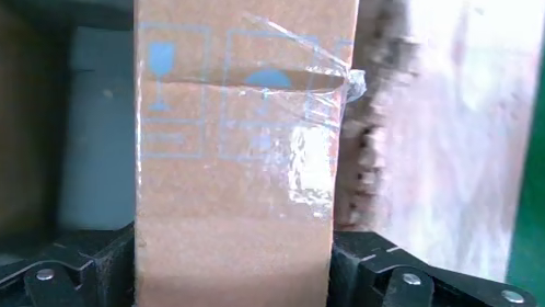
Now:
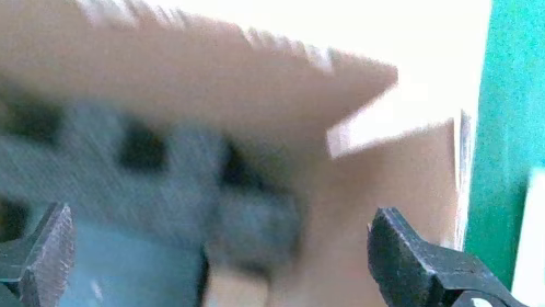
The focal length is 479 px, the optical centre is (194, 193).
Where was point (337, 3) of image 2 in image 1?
out of view
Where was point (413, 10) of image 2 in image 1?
out of view
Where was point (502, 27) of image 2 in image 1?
out of view
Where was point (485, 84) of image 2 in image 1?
out of view
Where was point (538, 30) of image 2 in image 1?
out of view
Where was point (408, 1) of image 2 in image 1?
out of view
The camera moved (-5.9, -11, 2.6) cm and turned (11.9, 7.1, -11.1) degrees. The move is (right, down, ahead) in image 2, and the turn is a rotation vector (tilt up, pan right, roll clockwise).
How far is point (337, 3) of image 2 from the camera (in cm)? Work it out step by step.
In image 1: out of view, so can't triangulate
Estimated depth: about 45.9 cm
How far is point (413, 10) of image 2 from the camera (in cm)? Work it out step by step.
In image 1: out of view, so can't triangulate
Estimated depth: about 46.1 cm
